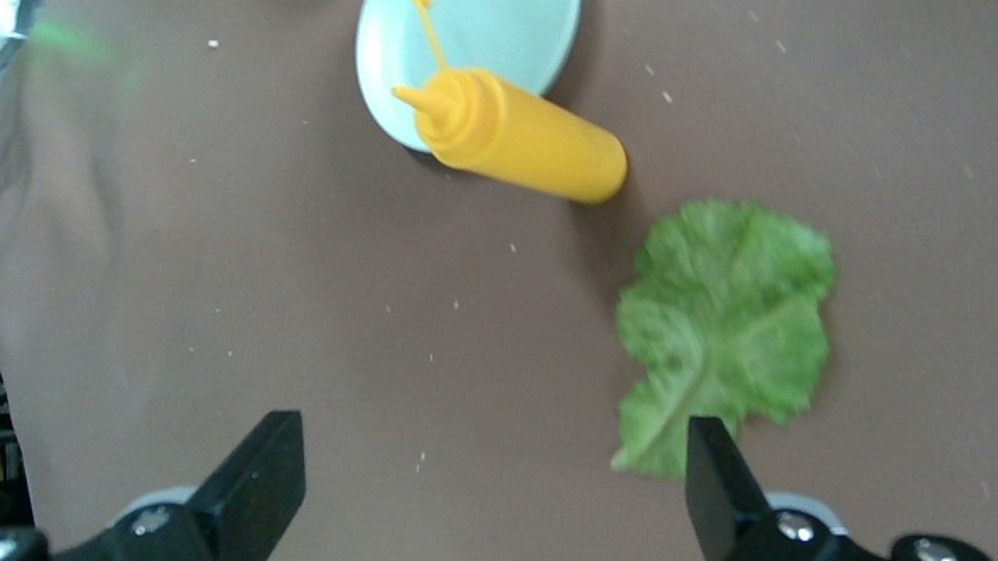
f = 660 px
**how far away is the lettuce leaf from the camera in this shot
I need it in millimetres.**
357

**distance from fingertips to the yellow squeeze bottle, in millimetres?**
155

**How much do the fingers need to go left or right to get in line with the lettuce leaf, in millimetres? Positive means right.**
107

